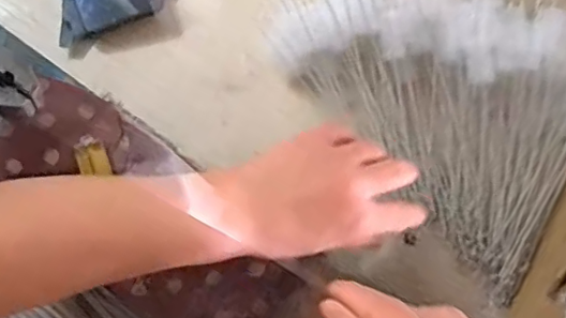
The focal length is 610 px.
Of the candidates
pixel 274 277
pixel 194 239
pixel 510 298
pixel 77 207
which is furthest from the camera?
pixel 510 298

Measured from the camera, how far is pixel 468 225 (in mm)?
549

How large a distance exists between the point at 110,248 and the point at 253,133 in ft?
0.796

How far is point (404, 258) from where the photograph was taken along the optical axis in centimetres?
54.4

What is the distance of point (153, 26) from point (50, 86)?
0.471 ft

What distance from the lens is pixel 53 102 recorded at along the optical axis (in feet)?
1.467

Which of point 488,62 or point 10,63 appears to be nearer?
point 10,63

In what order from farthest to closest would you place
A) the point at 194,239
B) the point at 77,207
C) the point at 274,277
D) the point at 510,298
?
the point at 510,298
the point at 274,277
the point at 194,239
the point at 77,207

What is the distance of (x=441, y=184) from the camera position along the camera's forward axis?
551mm

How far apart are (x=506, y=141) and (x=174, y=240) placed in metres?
0.323

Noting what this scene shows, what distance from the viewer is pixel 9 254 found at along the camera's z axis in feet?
0.971

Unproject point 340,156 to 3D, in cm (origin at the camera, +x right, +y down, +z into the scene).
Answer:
(3.6, -0.2, 41.7)

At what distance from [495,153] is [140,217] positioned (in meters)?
0.334

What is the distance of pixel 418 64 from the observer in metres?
0.551

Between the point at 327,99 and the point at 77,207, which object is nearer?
the point at 77,207

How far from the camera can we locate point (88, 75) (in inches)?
21.07

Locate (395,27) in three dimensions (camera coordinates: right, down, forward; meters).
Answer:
(0.092, -0.111, 0.526)

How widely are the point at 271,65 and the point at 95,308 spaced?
0.856 feet

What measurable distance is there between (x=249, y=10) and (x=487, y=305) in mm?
323

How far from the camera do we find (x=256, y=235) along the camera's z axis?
0.376 m

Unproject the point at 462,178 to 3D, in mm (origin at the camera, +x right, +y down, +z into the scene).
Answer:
(148, 14, 554)

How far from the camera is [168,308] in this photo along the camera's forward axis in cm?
43.8
